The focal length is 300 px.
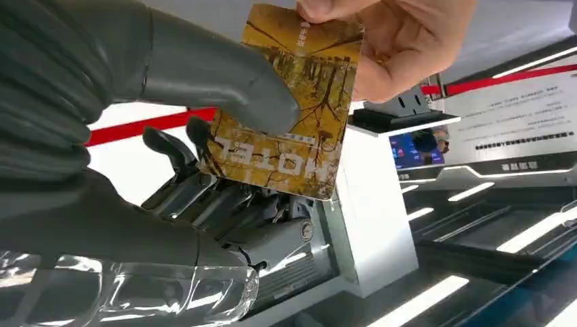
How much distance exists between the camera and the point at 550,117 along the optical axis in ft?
15.882

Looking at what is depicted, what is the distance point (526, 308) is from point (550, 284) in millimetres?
455

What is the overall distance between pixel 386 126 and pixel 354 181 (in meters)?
2.281

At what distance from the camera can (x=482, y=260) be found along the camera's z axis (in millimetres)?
3370

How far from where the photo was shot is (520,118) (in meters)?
5.220

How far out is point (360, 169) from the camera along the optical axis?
3390 mm

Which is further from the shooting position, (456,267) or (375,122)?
(456,267)

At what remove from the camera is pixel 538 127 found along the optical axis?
5009 millimetres

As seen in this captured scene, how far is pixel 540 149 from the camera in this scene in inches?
198.74

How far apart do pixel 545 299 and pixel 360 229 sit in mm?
1659

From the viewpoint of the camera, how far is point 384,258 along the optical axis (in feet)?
11.324

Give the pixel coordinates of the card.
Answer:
[316,95]

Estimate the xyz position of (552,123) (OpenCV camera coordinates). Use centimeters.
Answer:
(437.5, -69.7, 483.5)

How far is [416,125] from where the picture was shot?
3.759 feet

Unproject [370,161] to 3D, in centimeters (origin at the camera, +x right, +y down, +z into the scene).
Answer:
(96.3, -4.6, 345.5)

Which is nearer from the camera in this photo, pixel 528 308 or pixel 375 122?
pixel 375 122

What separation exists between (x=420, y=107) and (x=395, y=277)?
287.7cm
